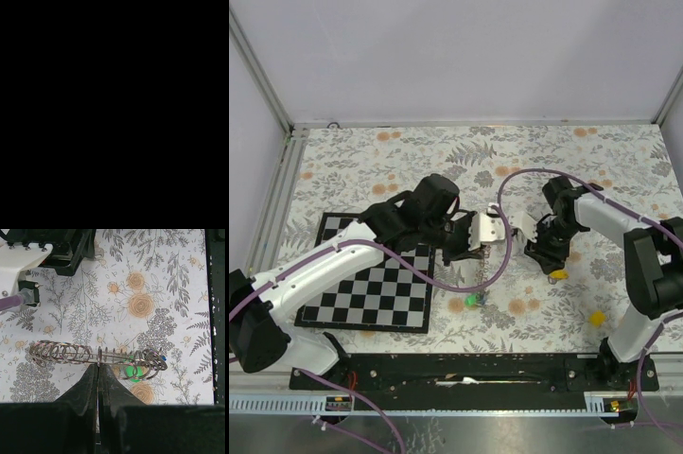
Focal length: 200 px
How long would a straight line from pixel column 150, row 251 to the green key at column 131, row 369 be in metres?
0.199 m.
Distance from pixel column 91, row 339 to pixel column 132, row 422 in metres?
0.311 m.
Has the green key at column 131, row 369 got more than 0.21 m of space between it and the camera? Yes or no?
Yes.
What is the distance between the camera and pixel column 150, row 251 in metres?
0.339 m.
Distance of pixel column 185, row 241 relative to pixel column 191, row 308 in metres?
0.112 m.
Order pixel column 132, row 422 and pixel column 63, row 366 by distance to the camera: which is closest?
Pixel column 132, row 422.
